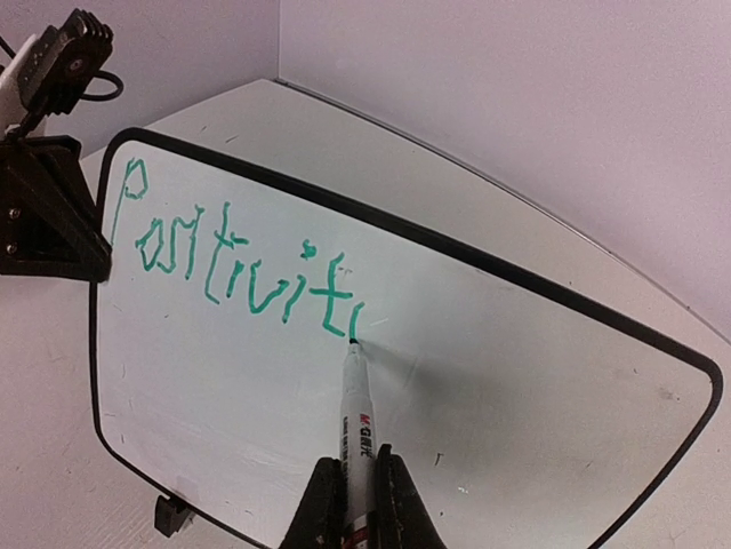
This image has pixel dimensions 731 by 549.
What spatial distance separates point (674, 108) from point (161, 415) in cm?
57.2

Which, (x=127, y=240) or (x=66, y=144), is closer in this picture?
(x=127, y=240)

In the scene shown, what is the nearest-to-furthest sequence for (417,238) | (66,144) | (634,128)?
(417,238) → (66,144) → (634,128)

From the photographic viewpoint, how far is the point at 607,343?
12.1cm

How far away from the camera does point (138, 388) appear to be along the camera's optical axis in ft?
0.614

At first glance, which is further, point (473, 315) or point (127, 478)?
point (127, 478)

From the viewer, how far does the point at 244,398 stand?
168 millimetres

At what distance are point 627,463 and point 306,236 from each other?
163 mm

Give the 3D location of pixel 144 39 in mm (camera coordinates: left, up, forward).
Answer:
(330, 369, 473)

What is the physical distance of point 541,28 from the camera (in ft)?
1.270

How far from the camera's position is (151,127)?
551 millimetres

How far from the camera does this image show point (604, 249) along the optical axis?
1.610 ft

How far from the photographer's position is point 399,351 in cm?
14.2

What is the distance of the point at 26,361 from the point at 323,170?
410mm

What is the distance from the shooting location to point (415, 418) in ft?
0.485

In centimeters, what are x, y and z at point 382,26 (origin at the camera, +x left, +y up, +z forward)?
(-3.9, 39.0, 52.9)

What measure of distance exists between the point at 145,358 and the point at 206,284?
6.3cm

